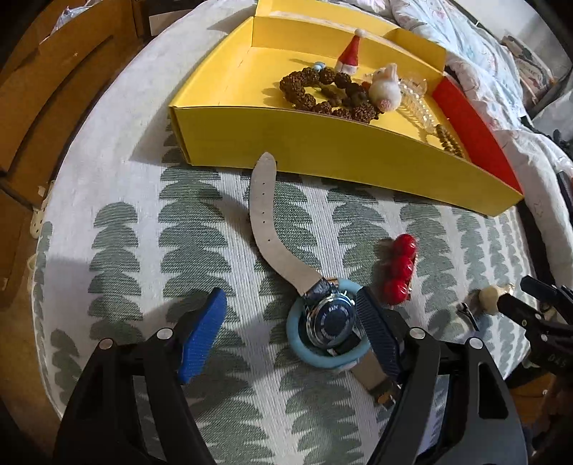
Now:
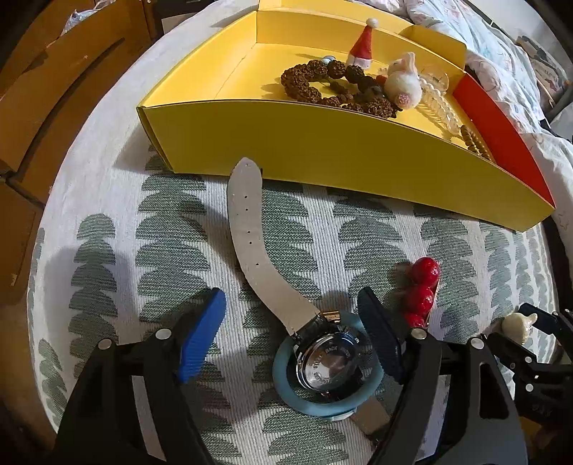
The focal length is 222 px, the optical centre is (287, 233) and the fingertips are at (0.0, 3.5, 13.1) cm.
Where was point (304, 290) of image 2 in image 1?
[307, 262]
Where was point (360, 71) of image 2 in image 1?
[347, 78]
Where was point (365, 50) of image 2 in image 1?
[352, 57]
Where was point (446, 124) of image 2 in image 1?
[422, 124]
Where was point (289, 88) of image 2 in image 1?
[288, 93]
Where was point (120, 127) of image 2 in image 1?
[132, 123]
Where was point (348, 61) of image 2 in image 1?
[336, 67]
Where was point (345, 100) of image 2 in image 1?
[335, 104]
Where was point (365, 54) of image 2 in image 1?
[352, 61]
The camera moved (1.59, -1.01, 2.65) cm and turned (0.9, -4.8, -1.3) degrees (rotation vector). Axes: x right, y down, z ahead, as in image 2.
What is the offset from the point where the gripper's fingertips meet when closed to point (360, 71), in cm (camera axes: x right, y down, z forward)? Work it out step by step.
Match in image 1: (347, 78)
Lens distortion: too large to triangulate
Depth by eye ≈ 15.7 cm
Right of the camera ≈ 6.7 cm
Down from the camera ≈ -15.0 cm
Offset = (right, down, depth) - fingertips = (6.7, -15.0, 15.7) - (0.0, 3.5, 13.1) = (6.7, -18.5, 2.6) cm
Would closing now pinch that exact spot? no
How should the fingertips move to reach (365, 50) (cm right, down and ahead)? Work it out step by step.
Match in image 1: (352, 57)
Lens distortion: too large to triangulate
Depth by eye ≈ 16.6 cm
Right of the camera ≈ 8.3 cm
Down from the camera ≈ -19.6 cm
Offset = (right, down, depth) - fingertips = (8.3, -19.6, 16.6) - (0.0, 3.5, 13.1) = (8.3, -23.1, 3.5) cm
Would closing now pinch that exact spot? no
